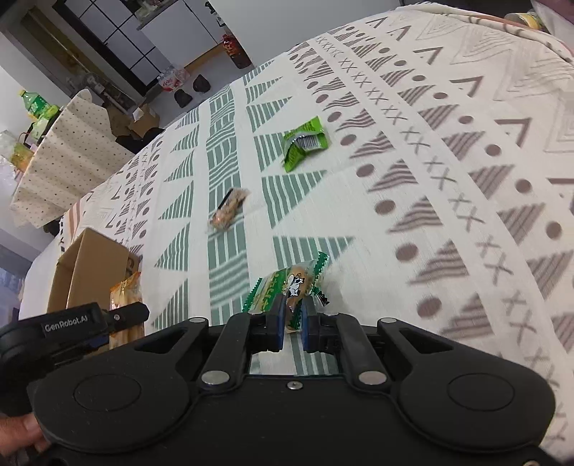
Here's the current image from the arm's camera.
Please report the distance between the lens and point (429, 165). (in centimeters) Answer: Around 21.4 centimeters.
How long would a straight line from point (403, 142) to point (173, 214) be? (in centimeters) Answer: Around 31.3 centimeters.
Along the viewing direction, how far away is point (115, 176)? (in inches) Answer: Around 22.5 inches.
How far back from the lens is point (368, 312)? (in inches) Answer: Around 7.2 inches.
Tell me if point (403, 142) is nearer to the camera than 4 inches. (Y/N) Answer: N.
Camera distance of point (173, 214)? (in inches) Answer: Around 14.1 inches.
